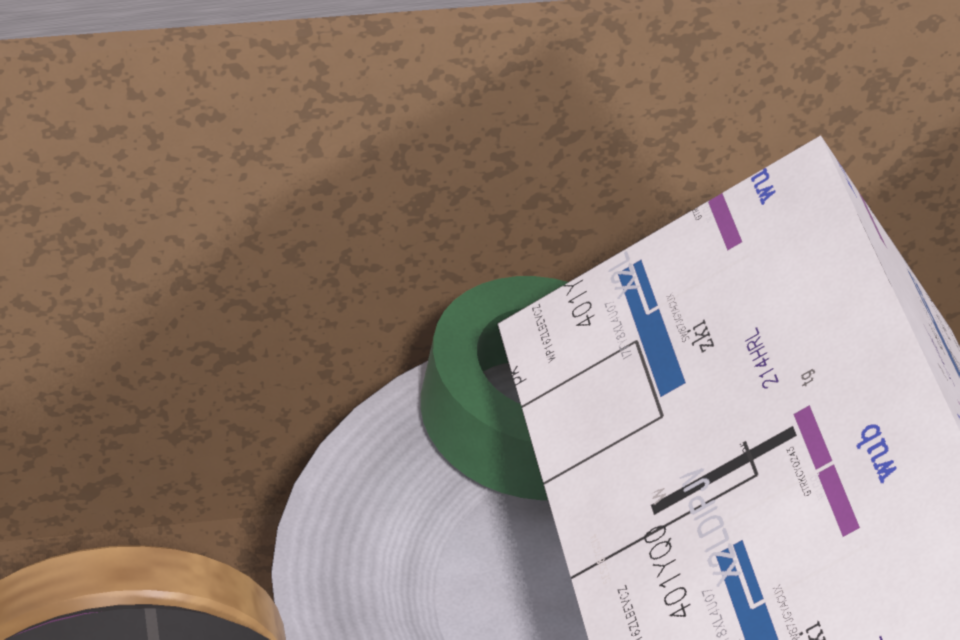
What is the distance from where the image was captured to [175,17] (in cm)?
89.4

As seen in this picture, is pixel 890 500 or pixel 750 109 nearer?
pixel 890 500

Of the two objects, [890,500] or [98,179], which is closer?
[890,500]

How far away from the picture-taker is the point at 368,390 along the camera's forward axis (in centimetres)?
69.2

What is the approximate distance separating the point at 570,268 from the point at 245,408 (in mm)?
93

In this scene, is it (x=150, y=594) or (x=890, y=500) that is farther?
(x=150, y=594)

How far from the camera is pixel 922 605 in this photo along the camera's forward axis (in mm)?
445

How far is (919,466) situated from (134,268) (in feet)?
0.809

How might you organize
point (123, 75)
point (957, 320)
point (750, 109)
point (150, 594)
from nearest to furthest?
1. point (150, 594)
2. point (123, 75)
3. point (750, 109)
4. point (957, 320)

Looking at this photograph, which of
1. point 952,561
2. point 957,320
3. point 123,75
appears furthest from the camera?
point 957,320

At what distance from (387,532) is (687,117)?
13.1cm

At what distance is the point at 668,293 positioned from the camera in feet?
1.727

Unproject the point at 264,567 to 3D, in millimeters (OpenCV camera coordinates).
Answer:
(-58, 66, 708)

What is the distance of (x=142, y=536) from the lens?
71.3 centimetres

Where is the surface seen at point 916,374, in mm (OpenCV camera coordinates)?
(79, 10, 478)

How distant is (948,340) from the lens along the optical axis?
0.550 metres

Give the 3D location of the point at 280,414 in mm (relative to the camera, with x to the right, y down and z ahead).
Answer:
(-52, 25, 693)

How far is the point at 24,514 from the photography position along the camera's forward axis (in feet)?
2.306

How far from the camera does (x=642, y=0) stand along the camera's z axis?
62.0 centimetres

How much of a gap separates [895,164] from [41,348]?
220 millimetres

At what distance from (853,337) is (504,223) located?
7.07 inches

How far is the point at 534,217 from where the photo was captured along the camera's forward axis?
658mm

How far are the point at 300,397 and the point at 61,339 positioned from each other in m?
0.067
